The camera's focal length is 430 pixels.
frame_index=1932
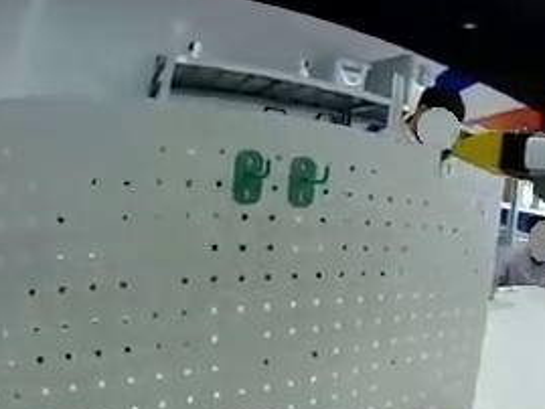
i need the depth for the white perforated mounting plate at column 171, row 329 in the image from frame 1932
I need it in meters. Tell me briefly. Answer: I'd estimate 0.34 m.
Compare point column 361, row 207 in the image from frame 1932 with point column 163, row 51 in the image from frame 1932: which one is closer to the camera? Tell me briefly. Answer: That's point column 361, row 207 in the image from frame 1932.
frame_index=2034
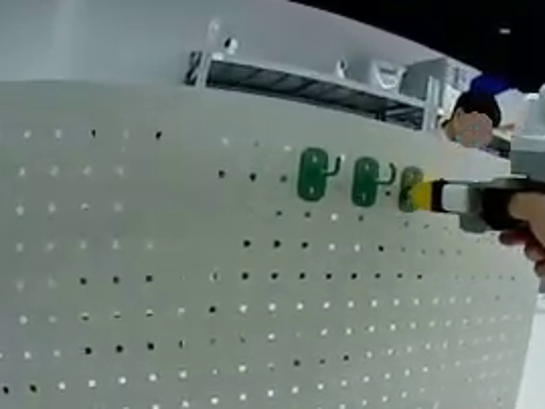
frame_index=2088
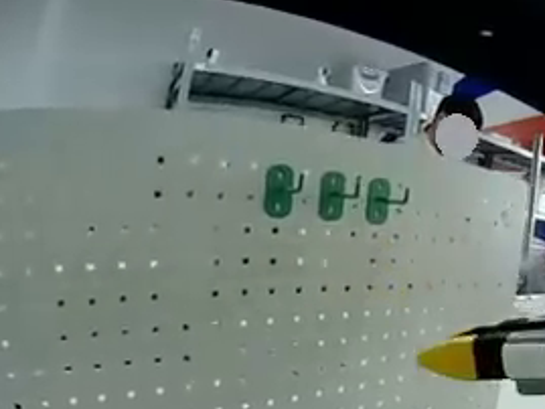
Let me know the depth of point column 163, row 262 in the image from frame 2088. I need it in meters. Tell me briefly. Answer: Roughly 0.33 m.
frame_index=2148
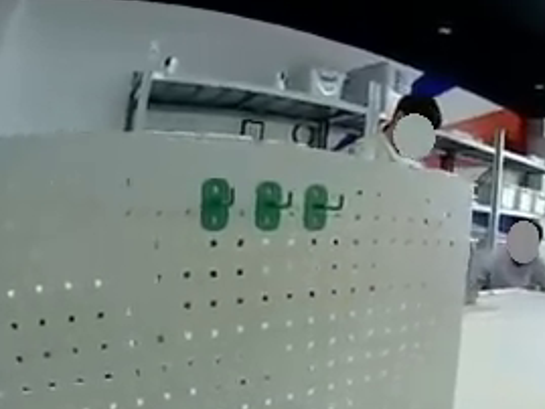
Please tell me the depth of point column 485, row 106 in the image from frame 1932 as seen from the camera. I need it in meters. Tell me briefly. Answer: Depth: 4.20 m.
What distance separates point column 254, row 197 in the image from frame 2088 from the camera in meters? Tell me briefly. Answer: Estimated at 0.35 m.
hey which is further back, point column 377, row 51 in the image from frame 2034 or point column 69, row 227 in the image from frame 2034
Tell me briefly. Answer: Farther: point column 377, row 51 in the image from frame 2034
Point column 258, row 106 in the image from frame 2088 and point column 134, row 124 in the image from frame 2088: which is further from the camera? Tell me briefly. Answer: Point column 258, row 106 in the image from frame 2088 is further.
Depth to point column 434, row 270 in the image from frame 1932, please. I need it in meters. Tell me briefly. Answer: Point column 434, row 270 in the image from frame 1932 sits about 0.46 m away.
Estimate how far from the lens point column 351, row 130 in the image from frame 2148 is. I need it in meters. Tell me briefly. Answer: Somewhere near 3.48 m.
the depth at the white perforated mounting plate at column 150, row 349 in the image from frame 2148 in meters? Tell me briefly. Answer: 0.34 m from the camera.
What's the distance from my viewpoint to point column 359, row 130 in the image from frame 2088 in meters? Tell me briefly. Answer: 3.36 m or so.
